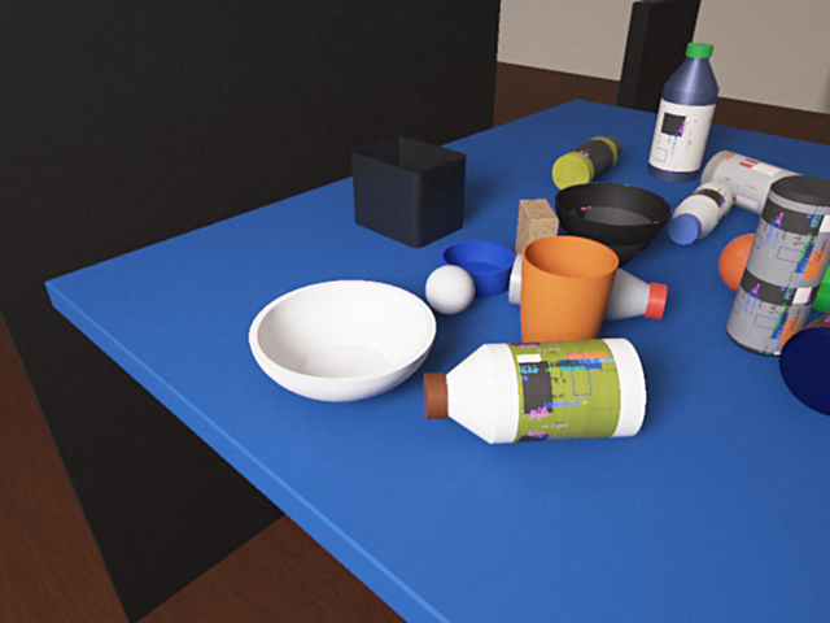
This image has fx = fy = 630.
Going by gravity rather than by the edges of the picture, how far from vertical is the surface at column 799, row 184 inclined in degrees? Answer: 90 degrees
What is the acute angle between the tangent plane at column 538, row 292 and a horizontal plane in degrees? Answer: 87 degrees
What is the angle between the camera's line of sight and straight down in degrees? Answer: 58 degrees
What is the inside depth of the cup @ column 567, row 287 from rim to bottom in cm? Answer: 8.0 centimeters
